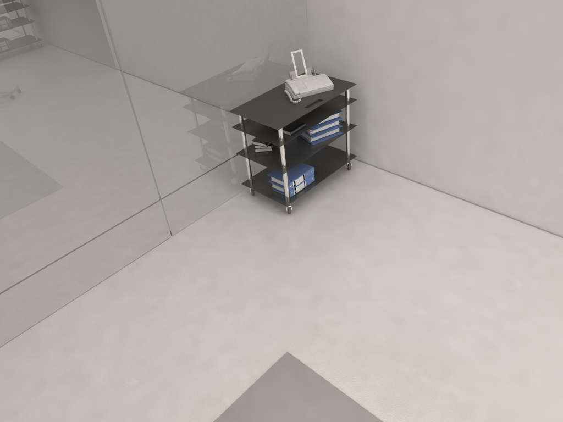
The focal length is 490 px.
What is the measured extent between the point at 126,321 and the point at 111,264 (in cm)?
55

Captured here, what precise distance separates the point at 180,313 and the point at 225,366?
59 cm

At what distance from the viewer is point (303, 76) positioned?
4.22 m

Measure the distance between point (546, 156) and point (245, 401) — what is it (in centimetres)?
266

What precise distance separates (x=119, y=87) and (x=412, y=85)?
7.43ft

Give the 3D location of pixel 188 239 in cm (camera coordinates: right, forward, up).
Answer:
(-78, 408, -24)

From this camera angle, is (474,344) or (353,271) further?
(353,271)

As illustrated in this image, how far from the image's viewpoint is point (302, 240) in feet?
12.9

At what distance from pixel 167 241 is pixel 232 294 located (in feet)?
2.89

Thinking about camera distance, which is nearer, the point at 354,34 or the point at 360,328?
the point at 360,328

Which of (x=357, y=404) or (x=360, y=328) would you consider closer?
(x=357, y=404)

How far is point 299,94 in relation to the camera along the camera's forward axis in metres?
4.03

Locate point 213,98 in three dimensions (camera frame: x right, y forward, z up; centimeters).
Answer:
(-55, 390, 90)

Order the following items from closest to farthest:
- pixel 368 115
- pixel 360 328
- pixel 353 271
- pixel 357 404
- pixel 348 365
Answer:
pixel 357 404, pixel 348 365, pixel 360 328, pixel 353 271, pixel 368 115

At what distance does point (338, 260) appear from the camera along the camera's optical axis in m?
3.72

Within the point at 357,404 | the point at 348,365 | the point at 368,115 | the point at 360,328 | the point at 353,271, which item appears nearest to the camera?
the point at 357,404

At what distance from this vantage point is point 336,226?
4046mm

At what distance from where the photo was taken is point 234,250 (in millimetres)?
3926

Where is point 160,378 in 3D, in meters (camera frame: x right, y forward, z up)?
(-0.76, 3.04, -1.04)

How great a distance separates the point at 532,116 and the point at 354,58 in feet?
5.03

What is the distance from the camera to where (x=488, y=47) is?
338 cm

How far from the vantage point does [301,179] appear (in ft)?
13.8

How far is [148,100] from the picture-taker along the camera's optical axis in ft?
11.4
